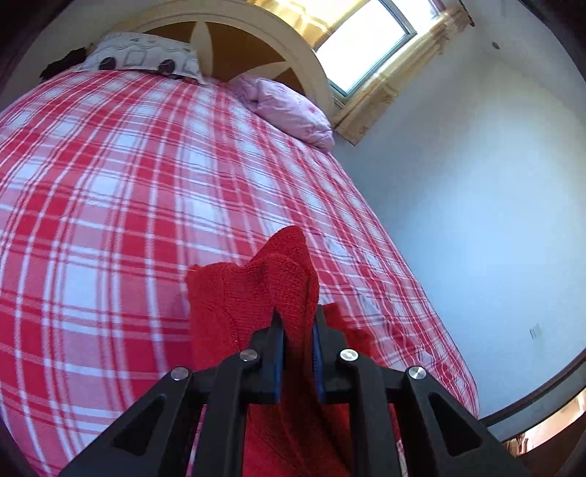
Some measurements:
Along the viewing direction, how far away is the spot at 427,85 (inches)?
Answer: 52.5 in from the camera.
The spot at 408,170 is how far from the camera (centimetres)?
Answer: 168.4 cm from the camera.
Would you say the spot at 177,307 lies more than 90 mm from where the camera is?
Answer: yes
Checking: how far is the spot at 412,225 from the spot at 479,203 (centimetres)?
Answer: Just about 59.3 cm.
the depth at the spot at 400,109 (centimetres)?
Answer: The spot at 400,109 sits about 154.6 cm away.
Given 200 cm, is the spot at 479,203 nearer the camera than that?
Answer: yes
